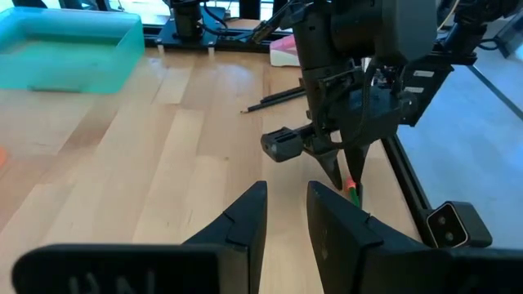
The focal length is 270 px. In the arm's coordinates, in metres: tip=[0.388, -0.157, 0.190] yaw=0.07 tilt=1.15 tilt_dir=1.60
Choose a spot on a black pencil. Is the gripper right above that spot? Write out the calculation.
Black pencil: pixel (274, 101)
Where the gripper would land: below the picture
Offset right in the picture ≈ 0.024 m
Offset up in the picture ≈ 0.327 m
Picture right, in the arm's axes = (cos(yaw), sin(yaw)) = (cos(0.07), sin(0.07)) = (0.998, 0.070)
Picture up, in the arm's axes = (-sin(yaw), cos(yaw)) = (-0.070, 0.998)
Move = offset right × picture right + offset up × picture up = 0.024 × (0.998, 0.070) + 0.327 × (-0.070, 0.998) = (0.001, 0.328) m
New position = tip + move = (0.388, -0.157) + (0.001, 0.328) = (0.389, 0.171) m
Length of the move = √(0.001² + 0.328²) = 0.328 m
Lined up (within 0.02 m)? 0.328 ≥ 0.02, so no
